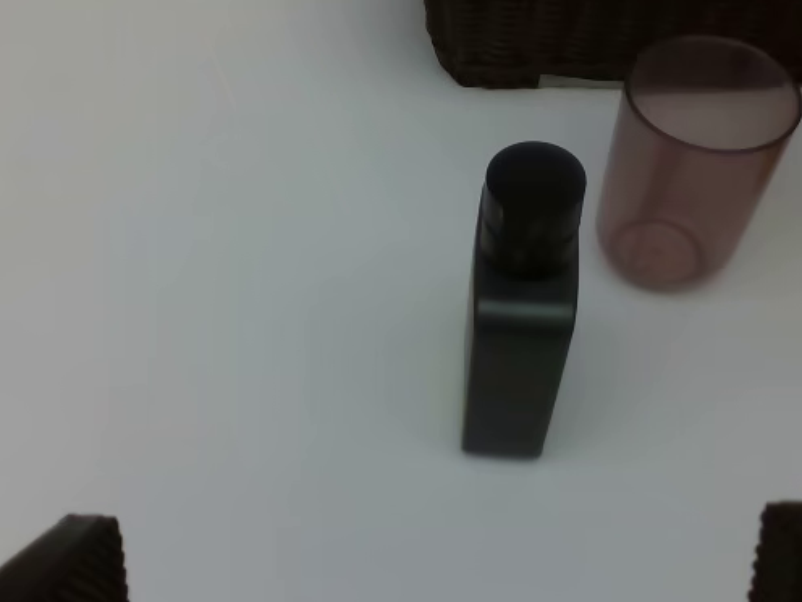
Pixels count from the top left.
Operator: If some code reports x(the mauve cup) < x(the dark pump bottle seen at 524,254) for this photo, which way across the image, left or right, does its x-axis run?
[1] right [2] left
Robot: [2] left
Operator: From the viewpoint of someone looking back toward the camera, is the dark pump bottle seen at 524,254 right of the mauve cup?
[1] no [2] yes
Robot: [2] yes
